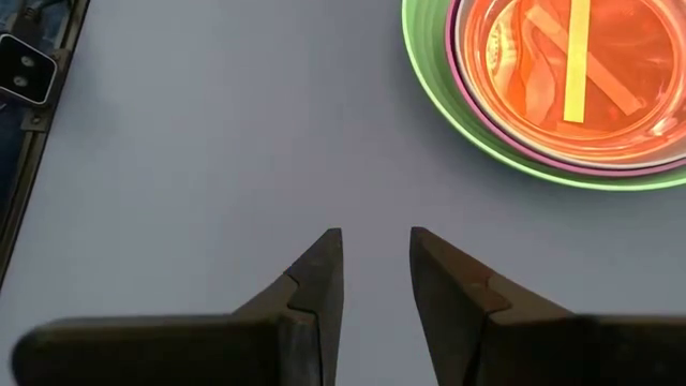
Q: What's the range from the camera to the point at (227, 308) (mm)? Answer in a sentence.
A: In this image, the depth of the point at (227, 308) is roughly 260 mm.
Q: How far into the scene is the point at (225, 335), counting from the camera (mm)? Answer in a sentence.
A: From the look of it, the point at (225, 335) is 35 mm from the camera.
Q: What's the camera depth reading for the point at (456, 77) (mm)? Answer in a sentence.
A: The point at (456, 77) sits 242 mm from the camera.
Q: depth of the point at (323, 365)
I need it in mm. Answer in a sentence.
A: In this image, the depth of the point at (323, 365) is roughly 69 mm.
